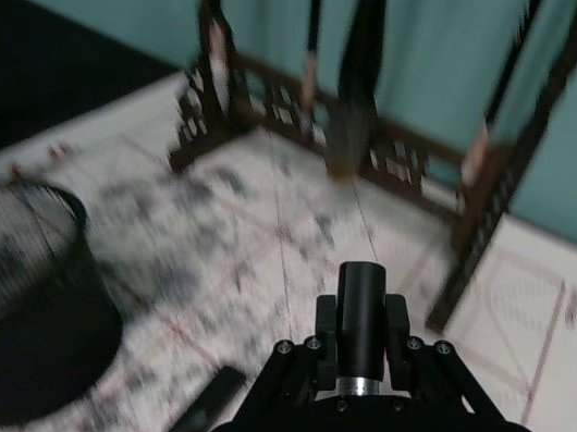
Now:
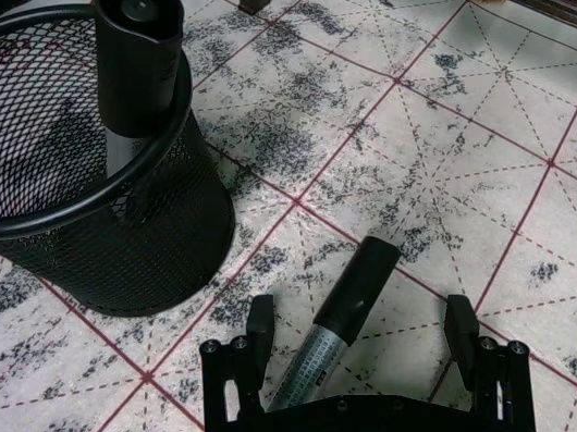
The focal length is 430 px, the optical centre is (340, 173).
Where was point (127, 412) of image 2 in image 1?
out of view
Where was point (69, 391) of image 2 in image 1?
out of view
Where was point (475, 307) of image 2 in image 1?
hidden
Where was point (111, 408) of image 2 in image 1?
out of view
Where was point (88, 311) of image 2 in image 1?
out of view
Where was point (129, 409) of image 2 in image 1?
out of view
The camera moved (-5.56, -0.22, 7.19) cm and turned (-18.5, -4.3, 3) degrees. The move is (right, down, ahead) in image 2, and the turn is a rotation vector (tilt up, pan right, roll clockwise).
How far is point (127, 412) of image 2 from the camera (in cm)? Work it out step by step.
In image 1: out of view, so can't triangulate
Depth ≈ 16.7 cm
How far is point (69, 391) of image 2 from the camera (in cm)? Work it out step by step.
In image 1: out of view, so can't triangulate
Depth ≈ 17.1 cm
